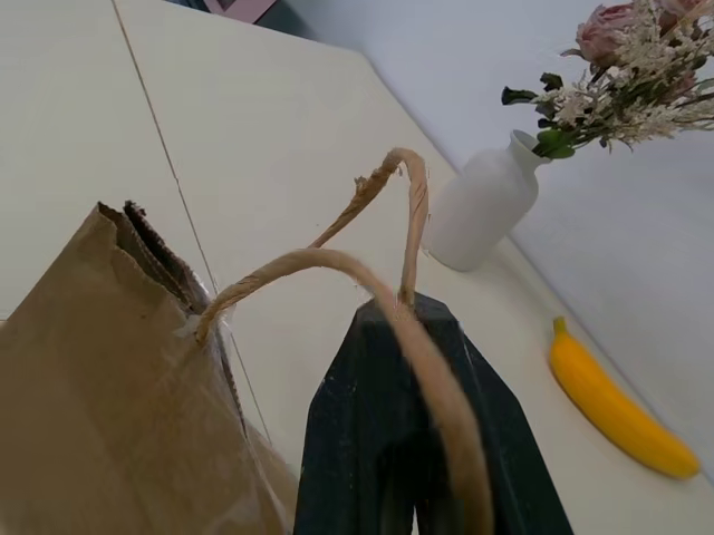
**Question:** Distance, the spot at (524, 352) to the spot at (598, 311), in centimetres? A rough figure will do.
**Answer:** I get 17 cm.

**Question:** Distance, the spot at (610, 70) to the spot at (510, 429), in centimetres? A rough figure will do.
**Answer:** I get 38 cm.

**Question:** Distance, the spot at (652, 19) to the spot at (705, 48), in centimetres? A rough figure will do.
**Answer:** I get 4 cm.

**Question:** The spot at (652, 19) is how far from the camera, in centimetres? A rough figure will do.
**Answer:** Somewhere near 30 cm.

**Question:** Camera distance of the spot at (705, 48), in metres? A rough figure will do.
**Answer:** The camera is 0.30 m from the spot at (705, 48).

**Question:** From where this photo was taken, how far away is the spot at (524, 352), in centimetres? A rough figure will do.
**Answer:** The spot at (524, 352) sits about 46 cm away.

